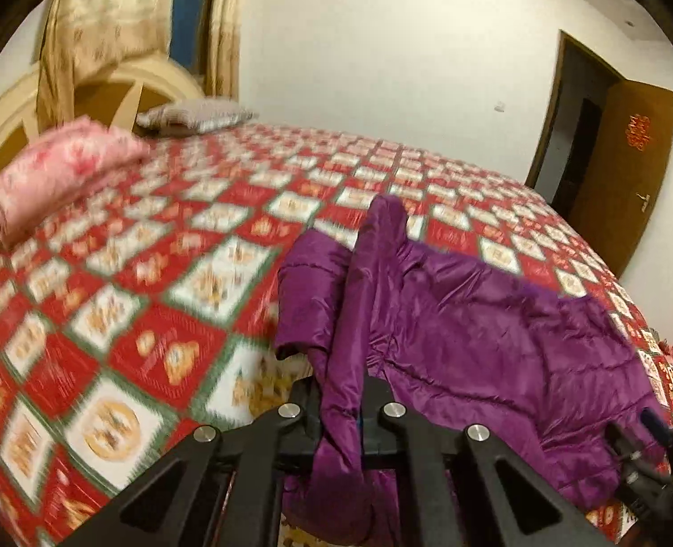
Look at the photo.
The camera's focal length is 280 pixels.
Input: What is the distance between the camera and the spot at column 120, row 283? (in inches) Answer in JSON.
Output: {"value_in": 10.1}
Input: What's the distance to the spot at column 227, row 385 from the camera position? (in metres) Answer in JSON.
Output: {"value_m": 0.197}
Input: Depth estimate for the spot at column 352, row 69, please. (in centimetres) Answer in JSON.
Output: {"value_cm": 171.6}
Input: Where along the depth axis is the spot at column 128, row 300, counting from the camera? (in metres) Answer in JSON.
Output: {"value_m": 0.238}
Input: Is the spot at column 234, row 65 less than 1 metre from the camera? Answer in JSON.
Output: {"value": false}
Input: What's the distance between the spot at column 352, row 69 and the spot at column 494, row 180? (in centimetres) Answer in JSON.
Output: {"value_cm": 150.5}
